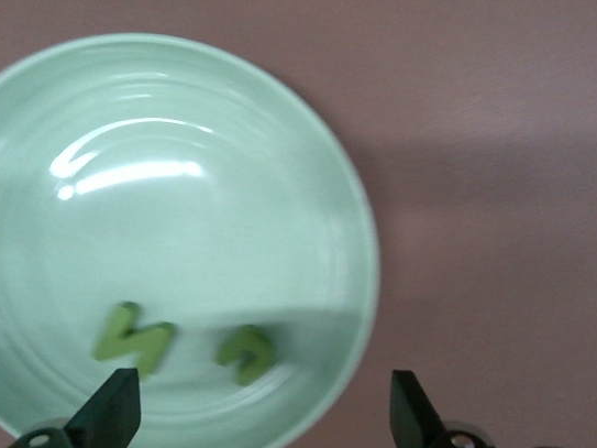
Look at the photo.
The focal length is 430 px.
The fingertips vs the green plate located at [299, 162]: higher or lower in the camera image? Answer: The fingertips are lower in the camera image.
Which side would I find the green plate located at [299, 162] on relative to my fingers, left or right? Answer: Right, as far as I can tell.
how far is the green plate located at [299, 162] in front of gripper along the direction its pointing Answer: About 3.5 cm, forward only.
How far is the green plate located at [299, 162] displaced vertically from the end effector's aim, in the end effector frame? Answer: Move 9.1 cm up.
